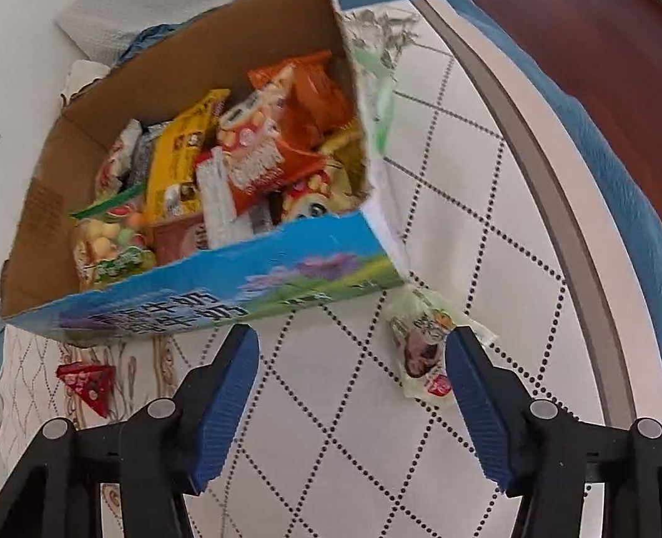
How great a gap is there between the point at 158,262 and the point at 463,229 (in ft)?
0.844

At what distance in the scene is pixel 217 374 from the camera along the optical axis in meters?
0.093

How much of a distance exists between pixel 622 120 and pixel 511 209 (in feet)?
3.967

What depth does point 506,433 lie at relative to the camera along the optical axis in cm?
7.1

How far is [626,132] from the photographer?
0.956 meters

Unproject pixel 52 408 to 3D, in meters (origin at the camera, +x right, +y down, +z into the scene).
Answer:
(-0.394, 0.208, 0.417)

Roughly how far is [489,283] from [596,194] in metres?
0.105

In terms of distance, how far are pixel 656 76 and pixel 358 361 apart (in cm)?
161.2

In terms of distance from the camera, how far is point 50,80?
3.773ft

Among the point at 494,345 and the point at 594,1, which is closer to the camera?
the point at 494,345

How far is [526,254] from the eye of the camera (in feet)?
0.810

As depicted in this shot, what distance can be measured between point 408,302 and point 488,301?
0.057 m

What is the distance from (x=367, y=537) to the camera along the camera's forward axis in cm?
22.8

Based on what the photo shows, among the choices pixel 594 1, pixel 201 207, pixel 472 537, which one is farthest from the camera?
pixel 594 1

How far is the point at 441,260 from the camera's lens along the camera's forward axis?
0.274 m

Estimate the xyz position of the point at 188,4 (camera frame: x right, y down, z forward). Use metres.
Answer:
(-0.612, -1.074, 1.244)

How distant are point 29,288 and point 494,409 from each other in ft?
1.221

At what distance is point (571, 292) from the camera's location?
22.6cm

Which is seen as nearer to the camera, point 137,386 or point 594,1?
point 137,386

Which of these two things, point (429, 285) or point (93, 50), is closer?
point (429, 285)

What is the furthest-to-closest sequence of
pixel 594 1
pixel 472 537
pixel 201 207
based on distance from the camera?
1. pixel 594 1
2. pixel 201 207
3. pixel 472 537

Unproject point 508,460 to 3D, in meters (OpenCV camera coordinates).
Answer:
(0.035, 0.040, 0.066)

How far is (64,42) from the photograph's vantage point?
1.207m
